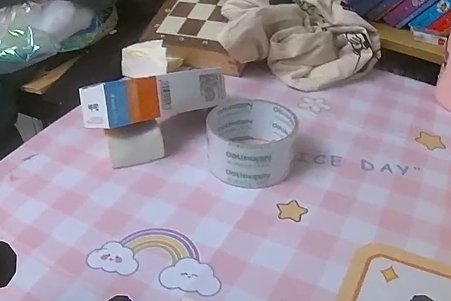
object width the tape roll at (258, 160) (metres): 0.074
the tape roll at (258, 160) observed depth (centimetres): 36.2
